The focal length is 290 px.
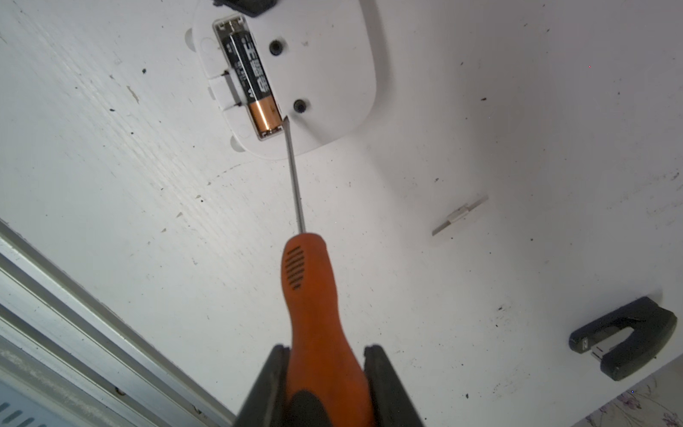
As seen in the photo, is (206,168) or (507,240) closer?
(206,168)

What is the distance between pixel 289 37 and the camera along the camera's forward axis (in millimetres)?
141

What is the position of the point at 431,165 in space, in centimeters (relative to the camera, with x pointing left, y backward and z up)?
(-7.2, -23.5, 3.7)

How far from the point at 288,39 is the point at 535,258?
303 millimetres

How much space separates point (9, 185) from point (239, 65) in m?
0.166

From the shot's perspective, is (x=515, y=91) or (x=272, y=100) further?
(x=515, y=91)

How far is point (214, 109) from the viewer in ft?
0.587

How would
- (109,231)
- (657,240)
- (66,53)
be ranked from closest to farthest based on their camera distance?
1. (66,53)
2. (109,231)
3. (657,240)

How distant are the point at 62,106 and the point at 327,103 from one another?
15.9cm

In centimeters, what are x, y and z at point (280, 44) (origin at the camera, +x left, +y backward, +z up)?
(3.1, -14.0, 8.0)

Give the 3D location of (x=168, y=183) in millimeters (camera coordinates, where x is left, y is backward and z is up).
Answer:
(119, -188, 20)

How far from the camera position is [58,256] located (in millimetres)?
188

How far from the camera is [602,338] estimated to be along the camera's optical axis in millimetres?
370

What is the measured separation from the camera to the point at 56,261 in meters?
0.189

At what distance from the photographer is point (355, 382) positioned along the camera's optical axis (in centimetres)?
6.9

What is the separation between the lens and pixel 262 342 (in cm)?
25.8

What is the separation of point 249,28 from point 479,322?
0.327 m

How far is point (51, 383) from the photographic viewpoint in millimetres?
219

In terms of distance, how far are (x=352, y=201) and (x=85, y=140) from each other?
18.3 centimetres

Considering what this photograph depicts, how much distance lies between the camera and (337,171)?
216mm

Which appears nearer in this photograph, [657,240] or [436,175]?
[436,175]

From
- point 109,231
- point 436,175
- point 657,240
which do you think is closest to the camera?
point 109,231

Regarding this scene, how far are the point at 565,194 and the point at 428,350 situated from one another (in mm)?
195
